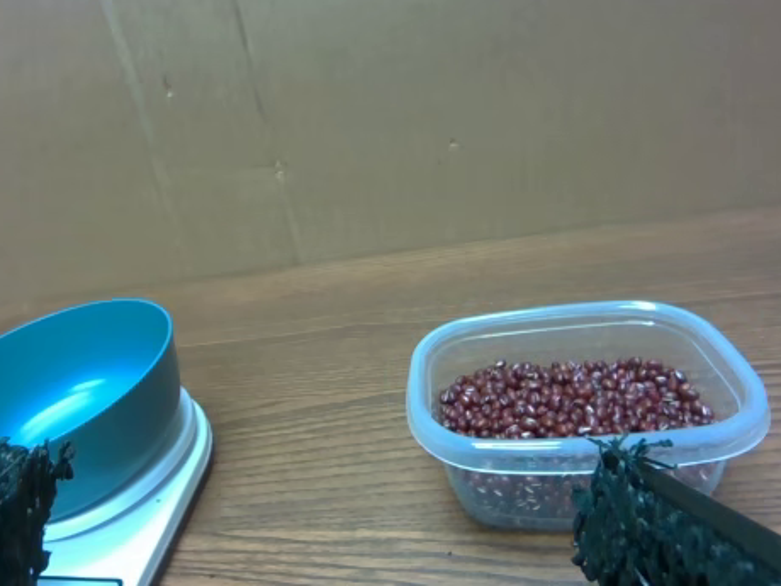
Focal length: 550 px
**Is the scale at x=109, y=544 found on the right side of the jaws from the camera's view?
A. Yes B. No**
B.

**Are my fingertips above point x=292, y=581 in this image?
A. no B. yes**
B.

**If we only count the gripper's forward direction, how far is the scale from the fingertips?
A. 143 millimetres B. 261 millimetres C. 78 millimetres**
A.

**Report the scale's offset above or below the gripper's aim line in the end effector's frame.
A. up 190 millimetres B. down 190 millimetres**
B.

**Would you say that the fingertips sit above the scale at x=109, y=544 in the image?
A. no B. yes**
B.

